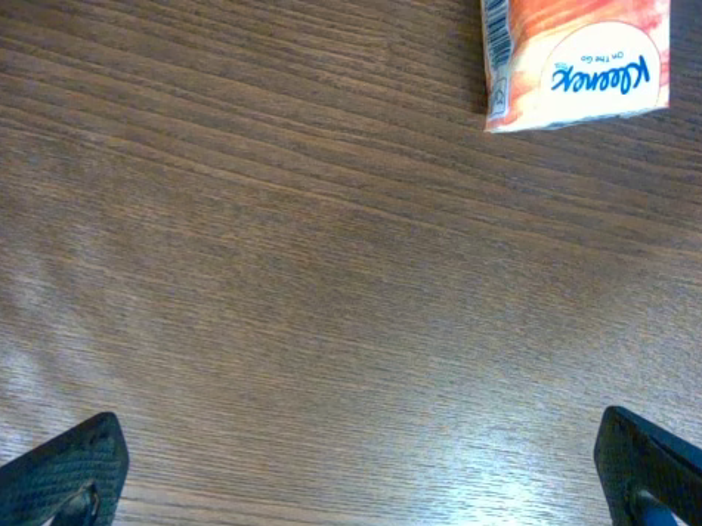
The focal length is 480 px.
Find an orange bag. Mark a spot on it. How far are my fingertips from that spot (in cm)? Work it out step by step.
Where the fingertips would meet: pixel (360, 436), depth ≈ 9.5 cm
Orange bag: pixel (575, 50), depth ≈ 14.0 cm
Forward = object depth - fingertip depth = 14.0 - 9.5 = 4.5 cm
Right of the fingertips ≈ 6.3 cm
Down from the fingertips ≈ -9.7 cm
Straight-line distance = √(forward² + right² + down²) = √(4.5² + 6.3² + (-9.7)²) = 12.4 cm
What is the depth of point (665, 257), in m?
0.19
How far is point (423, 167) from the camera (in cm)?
18.0
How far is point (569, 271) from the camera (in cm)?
19.1
